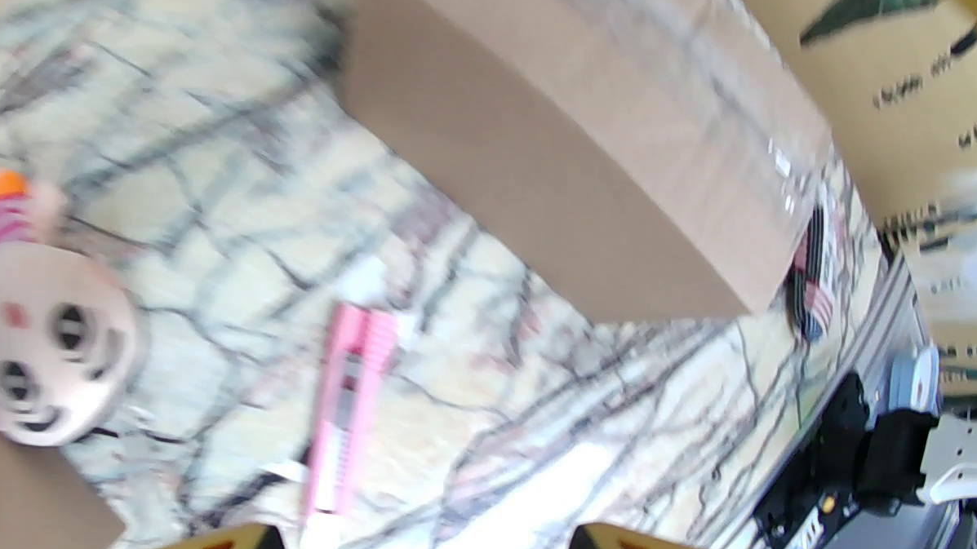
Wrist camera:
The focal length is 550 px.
If a grasp were aimed at the exact centre of this view, on which side of the plush toy would the gripper close, right or left? -> Right
For someone standing in front of the camera and facing it, is the plush toy to their left or right? -> Right
